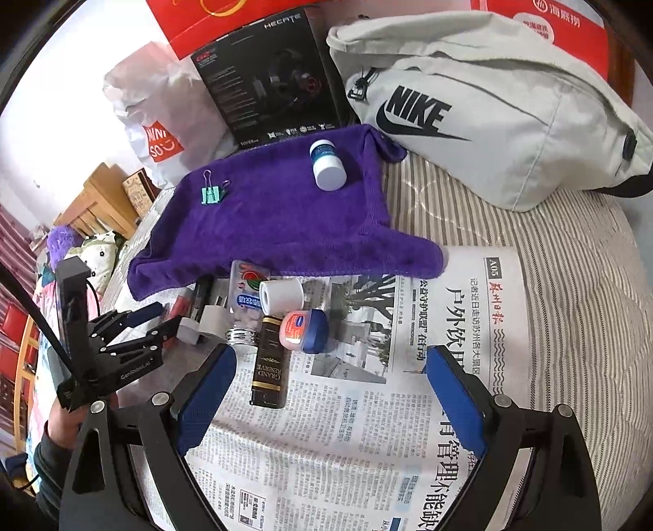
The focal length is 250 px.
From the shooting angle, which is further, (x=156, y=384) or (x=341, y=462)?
(x=156, y=384)

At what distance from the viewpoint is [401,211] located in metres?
0.255

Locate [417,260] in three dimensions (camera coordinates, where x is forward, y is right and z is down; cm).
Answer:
(19.6, 7.0, -1.4)

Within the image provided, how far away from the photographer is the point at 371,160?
0.843 feet

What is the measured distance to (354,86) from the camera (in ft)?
0.960

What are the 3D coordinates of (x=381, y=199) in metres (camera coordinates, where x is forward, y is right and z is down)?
(0.225, 0.046, -0.074)

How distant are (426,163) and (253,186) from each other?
0.803ft

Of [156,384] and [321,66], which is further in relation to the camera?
[321,66]

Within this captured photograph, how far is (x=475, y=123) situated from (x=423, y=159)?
0.394ft

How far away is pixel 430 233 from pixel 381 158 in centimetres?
13.6

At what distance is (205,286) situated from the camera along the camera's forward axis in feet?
0.850

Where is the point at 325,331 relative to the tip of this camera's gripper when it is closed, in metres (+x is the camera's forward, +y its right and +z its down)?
(0.068, -0.006, 0.006)

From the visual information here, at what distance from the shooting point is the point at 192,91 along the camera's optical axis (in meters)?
0.301

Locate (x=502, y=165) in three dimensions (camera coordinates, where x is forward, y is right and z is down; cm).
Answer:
(17.8, 16.0, -10.6)

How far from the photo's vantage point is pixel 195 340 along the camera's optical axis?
21.4 centimetres

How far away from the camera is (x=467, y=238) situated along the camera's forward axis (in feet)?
0.713

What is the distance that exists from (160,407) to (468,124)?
29.1 centimetres

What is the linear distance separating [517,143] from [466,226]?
0.102 m

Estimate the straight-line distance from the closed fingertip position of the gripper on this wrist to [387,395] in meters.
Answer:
0.075

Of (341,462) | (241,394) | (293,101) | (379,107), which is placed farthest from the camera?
(293,101)

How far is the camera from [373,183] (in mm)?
237

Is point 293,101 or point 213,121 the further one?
point 213,121

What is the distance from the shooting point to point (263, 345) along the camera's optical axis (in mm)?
196

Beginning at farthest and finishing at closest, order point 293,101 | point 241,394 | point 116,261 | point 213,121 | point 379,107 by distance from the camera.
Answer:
point 116,261 > point 213,121 > point 293,101 > point 379,107 > point 241,394

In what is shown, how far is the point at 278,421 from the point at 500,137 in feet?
1.008

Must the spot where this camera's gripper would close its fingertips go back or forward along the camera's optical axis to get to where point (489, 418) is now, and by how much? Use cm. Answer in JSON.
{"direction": "back", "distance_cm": 7.0}

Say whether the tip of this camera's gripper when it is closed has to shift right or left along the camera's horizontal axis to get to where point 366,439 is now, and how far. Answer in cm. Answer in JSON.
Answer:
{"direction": "right", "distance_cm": 2.3}
